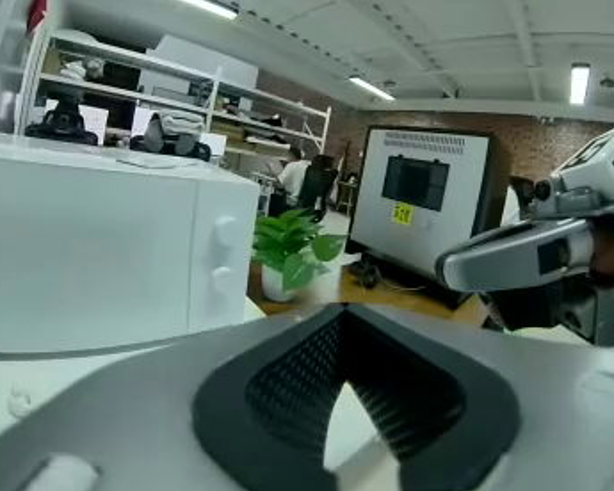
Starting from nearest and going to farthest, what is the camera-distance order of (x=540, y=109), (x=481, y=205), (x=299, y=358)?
(x=299, y=358), (x=481, y=205), (x=540, y=109)

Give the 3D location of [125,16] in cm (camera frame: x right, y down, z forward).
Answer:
(-250.8, -278.6, 237.6)

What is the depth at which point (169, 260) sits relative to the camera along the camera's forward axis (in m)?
0.354

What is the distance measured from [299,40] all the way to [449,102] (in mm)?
2826

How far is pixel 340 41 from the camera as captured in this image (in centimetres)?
319.9

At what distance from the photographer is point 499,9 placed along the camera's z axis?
5.254ft

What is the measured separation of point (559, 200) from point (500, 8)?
123.63 inches

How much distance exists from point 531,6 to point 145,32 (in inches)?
192.84

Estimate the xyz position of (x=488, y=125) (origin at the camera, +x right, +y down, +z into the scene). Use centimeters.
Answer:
(307.5, -191.0, 362.0)

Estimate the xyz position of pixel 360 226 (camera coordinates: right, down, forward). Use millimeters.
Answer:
(180, -60, 901)

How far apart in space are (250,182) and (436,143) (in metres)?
0.557

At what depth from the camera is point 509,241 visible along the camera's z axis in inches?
6.05

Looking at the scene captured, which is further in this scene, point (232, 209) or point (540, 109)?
point (540, 109)

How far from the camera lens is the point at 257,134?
3.411 metres

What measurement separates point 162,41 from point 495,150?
4.708 metres

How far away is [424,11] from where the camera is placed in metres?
2.042

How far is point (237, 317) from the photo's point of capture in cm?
46.0

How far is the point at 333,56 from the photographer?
3.723 m

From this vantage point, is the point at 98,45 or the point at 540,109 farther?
the point at 540,109

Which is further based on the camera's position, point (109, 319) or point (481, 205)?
point (481, 205)

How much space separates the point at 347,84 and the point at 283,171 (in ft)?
8.478

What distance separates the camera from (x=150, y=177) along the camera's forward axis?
300mm

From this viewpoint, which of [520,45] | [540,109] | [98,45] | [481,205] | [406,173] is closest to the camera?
[481,205]
